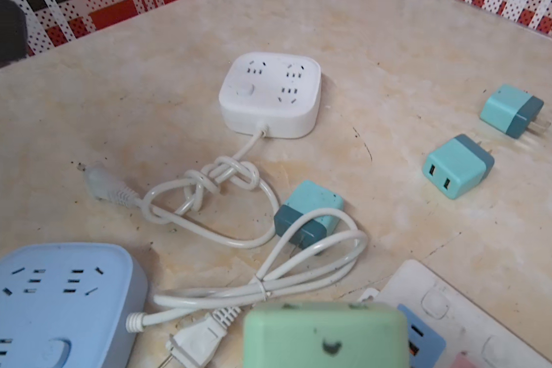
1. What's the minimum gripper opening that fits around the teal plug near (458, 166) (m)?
0.051
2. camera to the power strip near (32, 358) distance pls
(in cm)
18.9
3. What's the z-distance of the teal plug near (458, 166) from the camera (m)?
0.284
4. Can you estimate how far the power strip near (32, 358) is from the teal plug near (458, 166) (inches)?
12.6
